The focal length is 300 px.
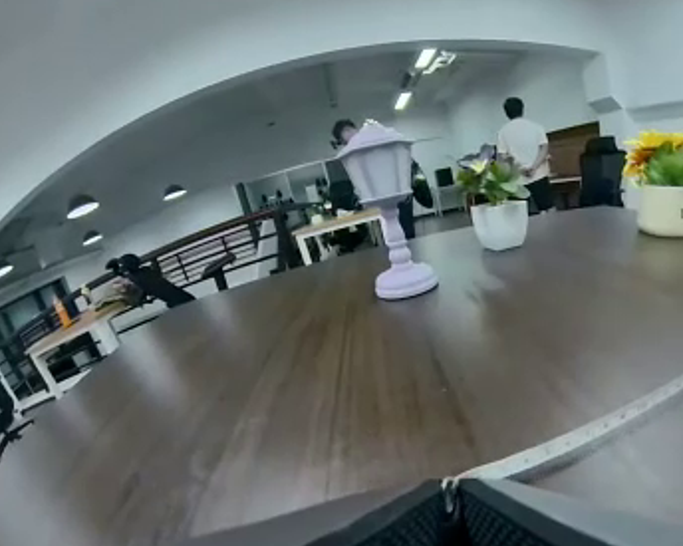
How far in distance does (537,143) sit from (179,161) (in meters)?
5.476

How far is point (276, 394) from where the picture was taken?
21.9 centimetres

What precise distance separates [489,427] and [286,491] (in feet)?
0.343

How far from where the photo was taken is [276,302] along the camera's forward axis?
0.485 metres

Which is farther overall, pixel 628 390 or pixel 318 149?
pixel 318 149

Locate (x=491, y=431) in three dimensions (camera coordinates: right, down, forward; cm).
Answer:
(6.7, 7.5, 11.4)

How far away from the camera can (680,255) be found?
0.703ft

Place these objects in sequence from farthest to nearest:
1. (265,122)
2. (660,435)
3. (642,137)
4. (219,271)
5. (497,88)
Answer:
(265,122) > (497,88) > (219,271) > (642,137) > (660,435)

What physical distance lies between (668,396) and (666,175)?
435 mm

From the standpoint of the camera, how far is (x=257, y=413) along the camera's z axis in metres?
0.201

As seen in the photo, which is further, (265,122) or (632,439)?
(265,122)

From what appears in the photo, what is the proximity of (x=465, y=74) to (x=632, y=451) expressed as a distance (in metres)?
6.141

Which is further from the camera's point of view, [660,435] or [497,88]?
[497,88]

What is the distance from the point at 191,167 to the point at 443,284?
5993 mm

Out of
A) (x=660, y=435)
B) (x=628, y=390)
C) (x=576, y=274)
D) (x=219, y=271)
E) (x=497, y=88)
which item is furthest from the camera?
(x=497, y=88)

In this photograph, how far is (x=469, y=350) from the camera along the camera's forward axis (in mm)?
188

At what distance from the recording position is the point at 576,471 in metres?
0.075

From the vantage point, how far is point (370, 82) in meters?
4.999

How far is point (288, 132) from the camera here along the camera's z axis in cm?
529.3

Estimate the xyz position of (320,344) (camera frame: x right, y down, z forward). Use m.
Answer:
(-0.021, 0.066, 0.280)

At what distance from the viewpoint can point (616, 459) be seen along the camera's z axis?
69 mm

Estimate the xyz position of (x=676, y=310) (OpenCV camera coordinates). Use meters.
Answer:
(0.247, 0.017, 0.133)

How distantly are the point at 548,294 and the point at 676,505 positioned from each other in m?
0.214
